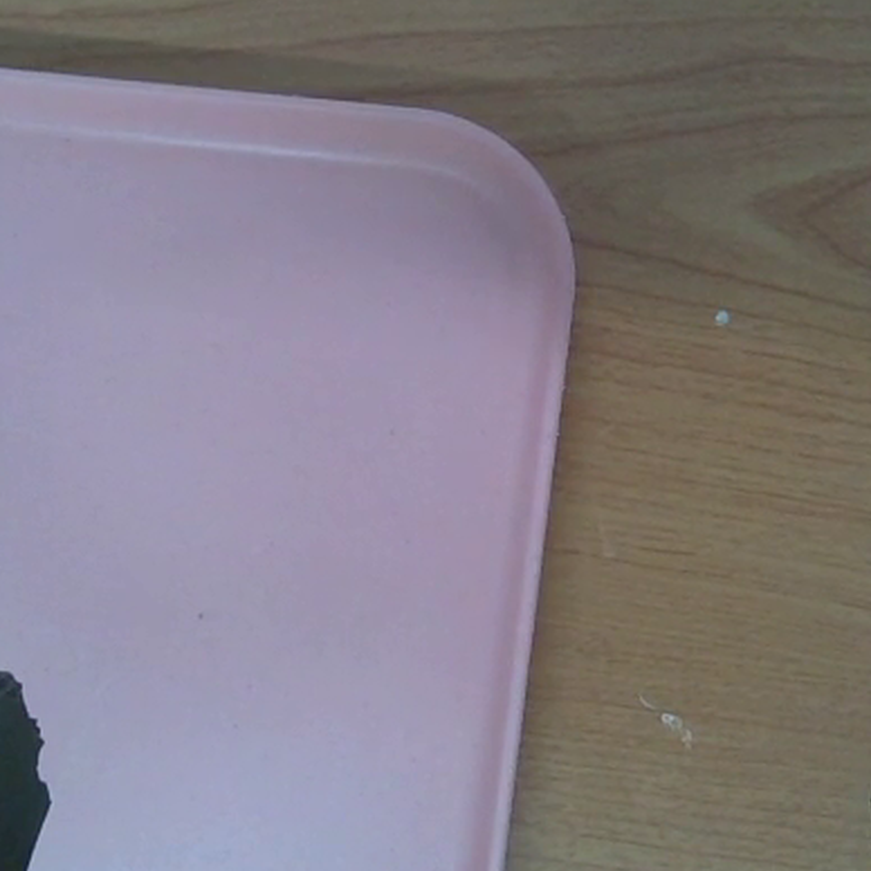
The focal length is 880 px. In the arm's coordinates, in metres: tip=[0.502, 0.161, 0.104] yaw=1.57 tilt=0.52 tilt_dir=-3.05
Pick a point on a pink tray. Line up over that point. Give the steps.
Pink tray: at (147, 396)
Spot straight below the gripper: (488, 620)
Gap right in the picture ≈ -0.073 m
Gap up in the picture ≈ 0.046 m
Picture right, in the arm's axes = (cos(yaw), sin(yaw)) = (cos(1.57), sin(1.57)) = (0.001, 1.000)
Picture up, in the arm's axes = (-sin(yaw), cos(yaw)) = (-1.000, 0.001)
Move = gap right · picture right + gap up · picture up = -0.073 · (0.001, 1.000) + 0.046 · (-1.000, 0.001) = (-0.046, -0.073) m
Target = tip + move = (0.502, 0.161) + (-0.046, -0.073) = (0.456, 0.088) m
Length of the move = √((-0.046)² + (-0.073)²) = 0.086 m
Already lined up (within 0.02 m)? 0.086 ≥ 0.02, so no
